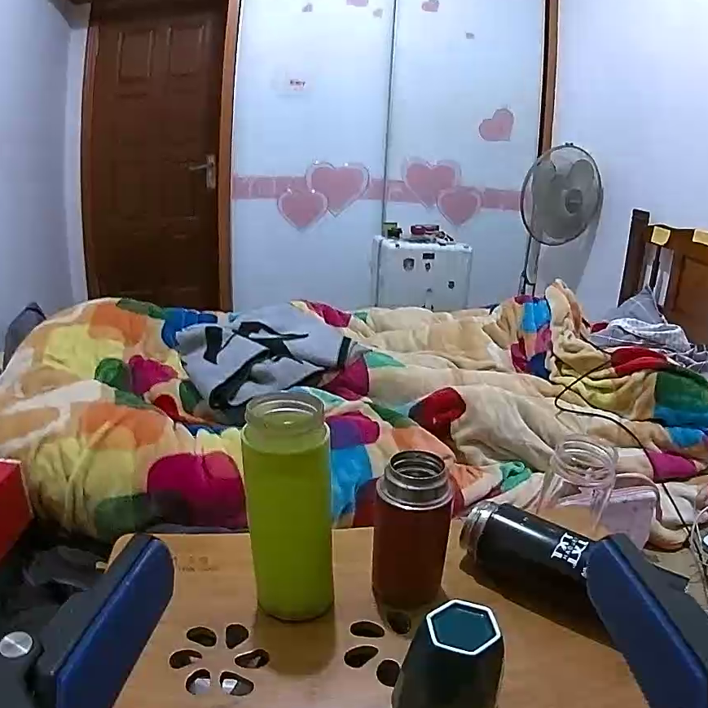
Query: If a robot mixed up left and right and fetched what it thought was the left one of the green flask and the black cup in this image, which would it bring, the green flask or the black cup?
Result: the black cup
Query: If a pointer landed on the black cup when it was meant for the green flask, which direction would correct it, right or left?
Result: left
